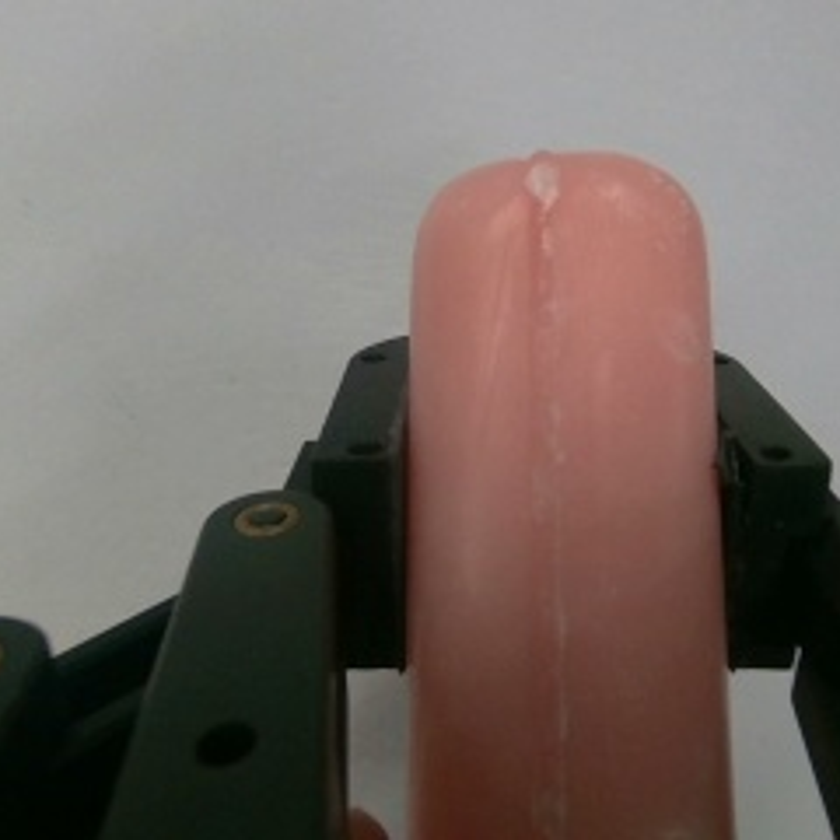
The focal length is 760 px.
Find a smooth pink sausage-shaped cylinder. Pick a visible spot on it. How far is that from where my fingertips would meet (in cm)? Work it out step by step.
Where the fingertips would meet: pixel (523, 387), depth ≈ 10.8 cm
Smooth pink sausage-shaped cylinder: pixel (565, 533), depth ≈ 7.4 cm
Ahead = object depth - fingertip depth = 7.4 - 10.8 = -3.4 cm
Right of the fingertips ≈ 0.3 cm
Down from the fingertips ≈ 1.6 cm
Distance = √(ahead² + right² + down²) = √((-3.4)² + 0.3² + 1.6²) = 3.8 cm
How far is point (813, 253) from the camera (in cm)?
16.7
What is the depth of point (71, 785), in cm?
6.2
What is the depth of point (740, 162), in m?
0.170
